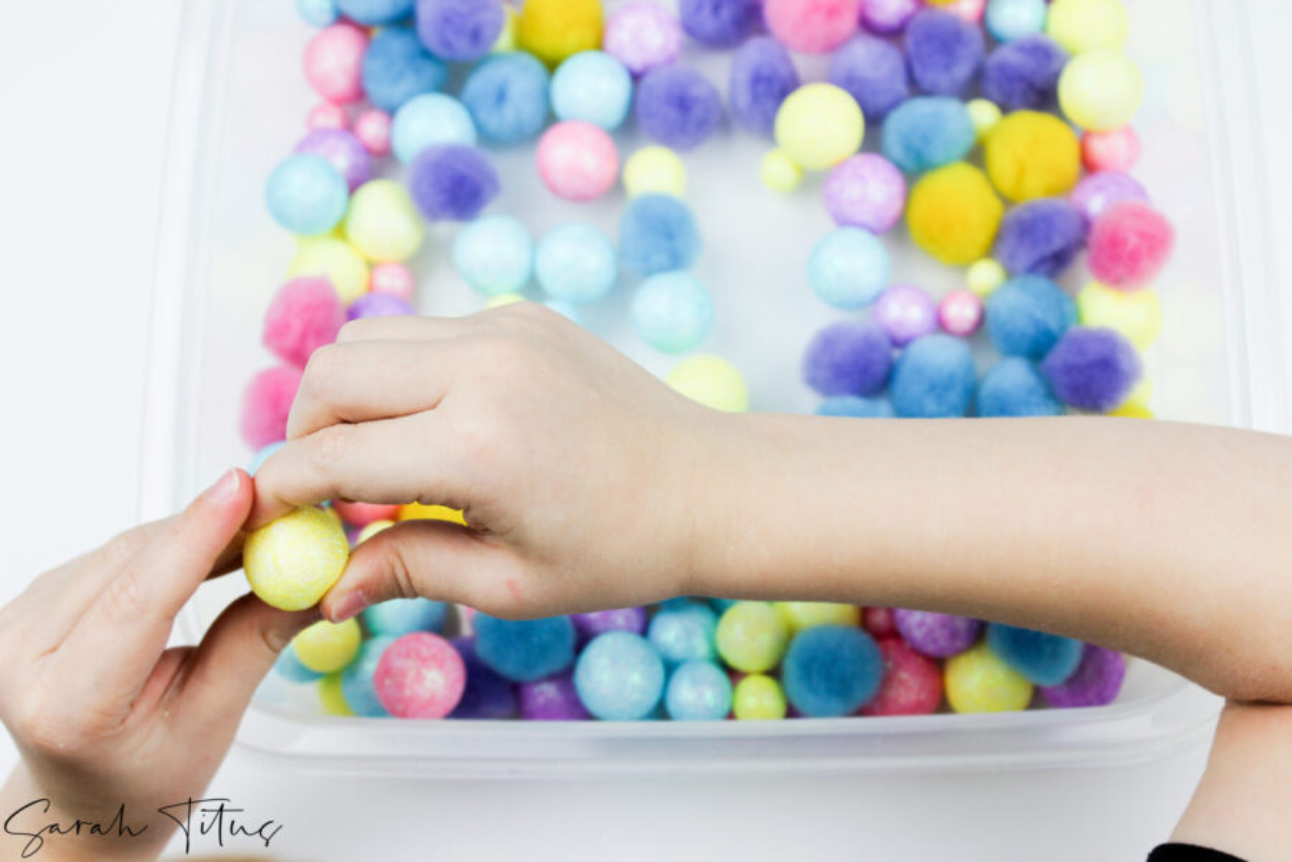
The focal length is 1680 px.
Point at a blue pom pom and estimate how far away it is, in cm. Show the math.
Pixel: (831, 671)
Opposite edges: (784, 687), (882, 654)
Size in pixels = √((882 − 784)² + (687 − 654)²) = 103 px
Physical size ≈ 2.6 cm
Depth = focal length × physical size ÷ size in pixels = 1680 × 2.6 ÷ 103 = 42.4 cm
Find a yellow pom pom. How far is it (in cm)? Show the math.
Pixel: (296, 559)
Opposite edges: (251, 591), (340, 526)
Size in pixels = √((340 − 251)² + (591 − 526)²) = 110 px
Physical size ≈ 2.2 cm
Depth = focal length × physical size ÷ size in pixels = 1680 × 2.2 ÷ 110 = 33.6 cm
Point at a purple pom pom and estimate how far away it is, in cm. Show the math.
Pixel: (1093, 369)
Opposite edges: (1041, 368), (1141, 369)
Size in pixels = √((1141 − 1041)² + (369 − 368)²) = 100 px
Physical size ≈ 2.6 cm
Depth = focal length × physical size ÷ size in pixels = 1680 × 2.6 ÷ 100 = 43.7 cm
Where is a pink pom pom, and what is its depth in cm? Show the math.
Pixel: (1129, 244)
Opposite edges: (1103, 282), (1154, 210)
Size in pixels = √((1154 − 1103)² + (282 − 210)²) = 88 px
Physical size ≈ 2.3 cm
Depth = focal length × physical size ÷ size in pixels = 1680 × 2.3 ÷ 88 = 43.9 cm
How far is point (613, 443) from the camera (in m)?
0.327
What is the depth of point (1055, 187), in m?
0.456
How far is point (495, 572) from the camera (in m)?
0.330
